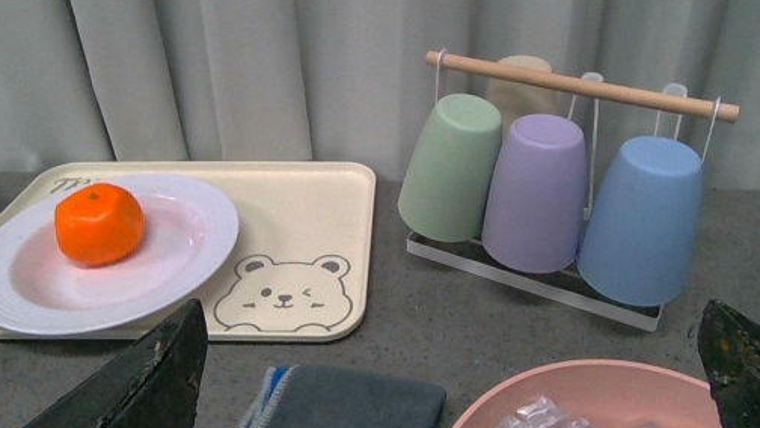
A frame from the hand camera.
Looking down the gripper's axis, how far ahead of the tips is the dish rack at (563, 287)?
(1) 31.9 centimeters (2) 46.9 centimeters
1
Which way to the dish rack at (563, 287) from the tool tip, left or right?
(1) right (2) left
1
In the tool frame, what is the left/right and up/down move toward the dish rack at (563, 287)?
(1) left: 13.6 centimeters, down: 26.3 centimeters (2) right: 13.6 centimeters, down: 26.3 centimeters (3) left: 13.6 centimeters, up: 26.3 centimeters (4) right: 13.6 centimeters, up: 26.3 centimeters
2
